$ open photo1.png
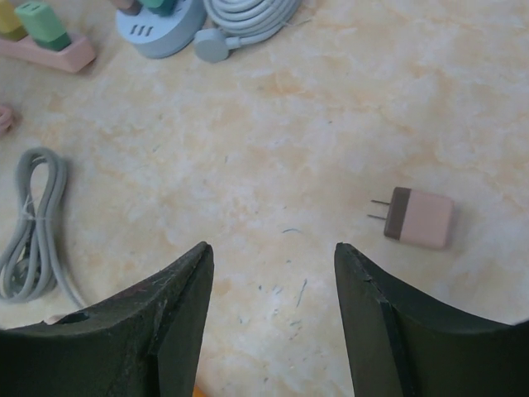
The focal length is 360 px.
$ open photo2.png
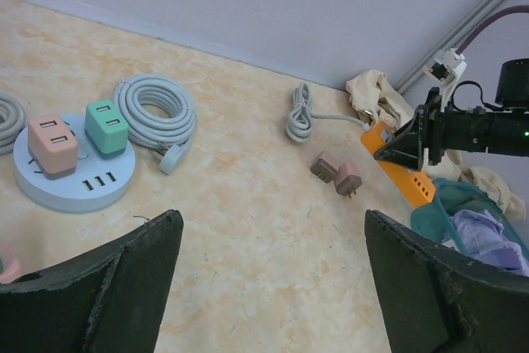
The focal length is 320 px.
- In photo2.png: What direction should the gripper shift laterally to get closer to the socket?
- Left
